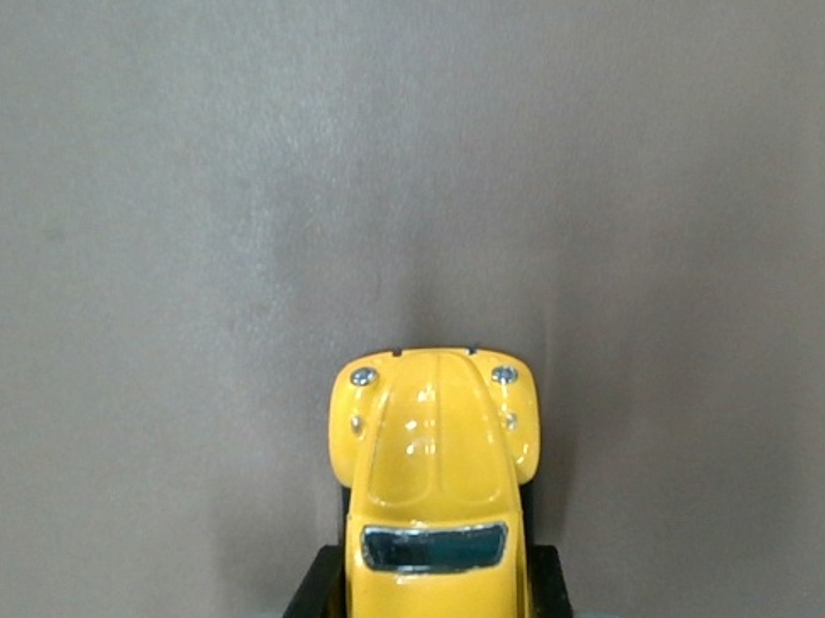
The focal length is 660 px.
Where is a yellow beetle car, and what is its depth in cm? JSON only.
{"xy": [432, 425], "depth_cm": 13.9}
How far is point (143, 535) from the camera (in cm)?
15.8
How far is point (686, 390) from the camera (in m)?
0.16
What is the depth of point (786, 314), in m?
0.16
